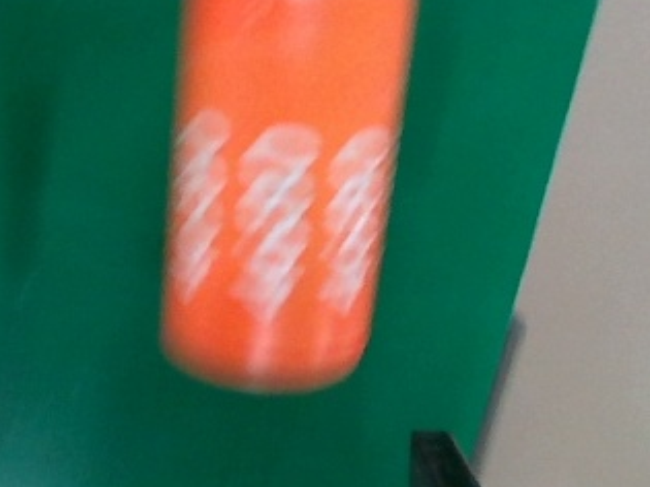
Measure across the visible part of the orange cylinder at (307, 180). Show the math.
True size ≈ 5.0 cm
Edges: (174, 168), (390, 188)
Size in pixels = √((390 - 174)² + (188 - 168)²) = 217 px
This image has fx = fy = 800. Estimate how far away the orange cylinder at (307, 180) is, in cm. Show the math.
Depth = focal length · true size / size in pixels = 800 · 5.0 / 217 = 18.4 cm
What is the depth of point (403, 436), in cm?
22.3
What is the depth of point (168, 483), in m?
0.214
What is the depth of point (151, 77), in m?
0.186
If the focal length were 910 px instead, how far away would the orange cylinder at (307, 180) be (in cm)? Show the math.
Depth = focal length · true size / size in pixels = 910 · 5.0 / 217 = 21.0 cm
